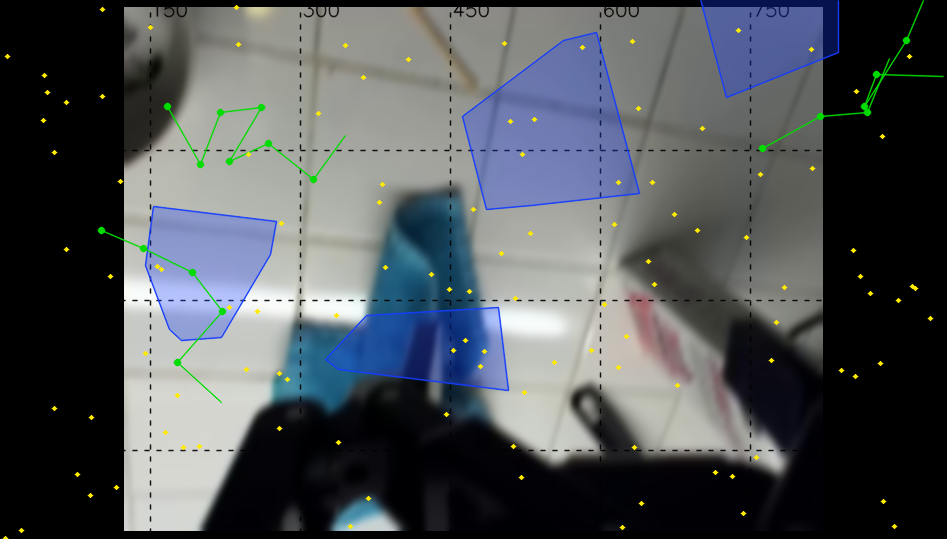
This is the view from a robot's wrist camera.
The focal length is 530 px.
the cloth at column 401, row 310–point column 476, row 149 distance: 0.12 metres
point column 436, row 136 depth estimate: 0.34 metres
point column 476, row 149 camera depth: 0.35 metres
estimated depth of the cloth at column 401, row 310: 0.36 metres
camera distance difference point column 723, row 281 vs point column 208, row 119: 0.11 metres
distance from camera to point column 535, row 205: 0.38 metres
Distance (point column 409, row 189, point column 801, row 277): 0.34 metres
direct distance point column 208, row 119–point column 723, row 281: 0.39 metres
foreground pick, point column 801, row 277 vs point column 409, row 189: Point column 409, row 189
